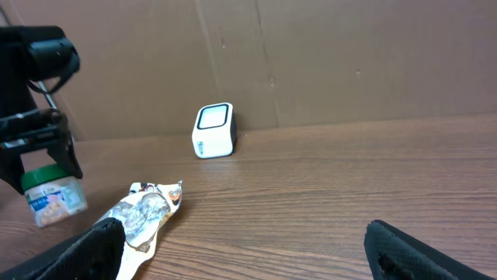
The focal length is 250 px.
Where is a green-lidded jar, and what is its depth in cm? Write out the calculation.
Location: (54, 194)
Edges: (42, 167), (64, 218)
Size in pixels = √((64 - 42)² + (218 - 167)²) = 56 px
Actual size ≈ 7.6 cm
Distance = focal length · actual size / size in pixels = 250 · 7.6 / 56 = 33.9 cm
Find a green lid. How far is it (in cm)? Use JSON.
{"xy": [49, 173], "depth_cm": 34.4}
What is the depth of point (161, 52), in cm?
67.5
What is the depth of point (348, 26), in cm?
50.9
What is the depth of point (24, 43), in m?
0.304
